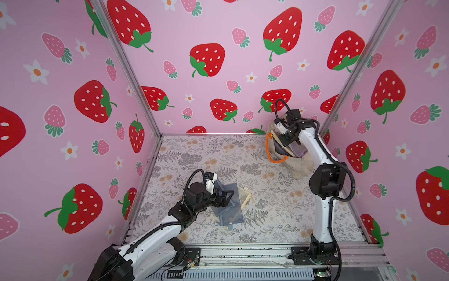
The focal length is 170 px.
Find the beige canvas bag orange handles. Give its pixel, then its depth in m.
(304, 166), 0.913 m
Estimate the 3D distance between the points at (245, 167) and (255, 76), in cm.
53.3
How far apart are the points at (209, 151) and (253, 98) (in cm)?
44.3
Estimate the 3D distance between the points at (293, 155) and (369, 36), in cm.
65.8
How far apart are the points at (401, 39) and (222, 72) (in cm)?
77.3
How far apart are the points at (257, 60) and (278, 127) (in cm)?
36.7
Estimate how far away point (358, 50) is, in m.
0.85
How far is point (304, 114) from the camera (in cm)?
114.8
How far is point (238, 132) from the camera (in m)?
1.28
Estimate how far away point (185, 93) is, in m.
1.04
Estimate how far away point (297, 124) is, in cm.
70.7
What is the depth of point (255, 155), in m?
1.12
